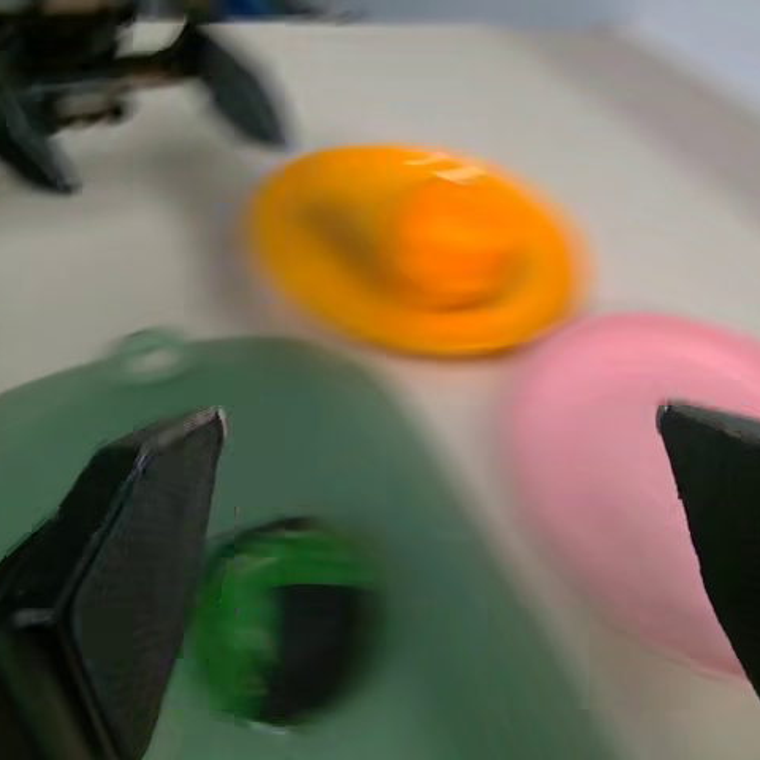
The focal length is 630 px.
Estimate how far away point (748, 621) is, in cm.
7.6
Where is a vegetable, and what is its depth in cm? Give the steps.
Position in the image: (274, 640)
Endpoints: (250, 725), (315, 518)
Span in pixels = √((315 − 250)² + (725 − 518)²) = 217 px
True span ≈ 6.1 cm
Distance from the camera = focal length × true span / span in pixels = 630 × 6.1 / 217 = 17.7 cm
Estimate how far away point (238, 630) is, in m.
0.174
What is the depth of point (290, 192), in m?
0.394
